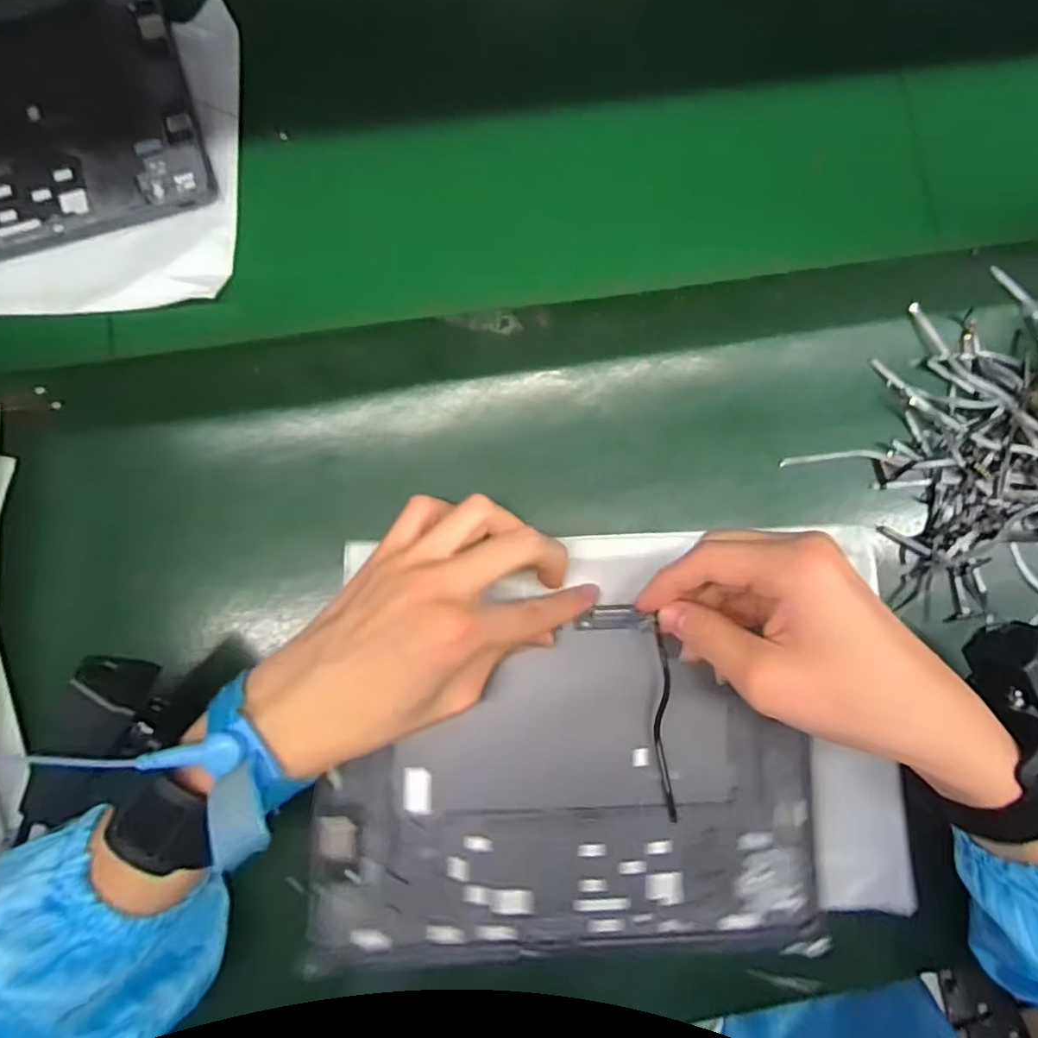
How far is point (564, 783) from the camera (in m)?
0.322
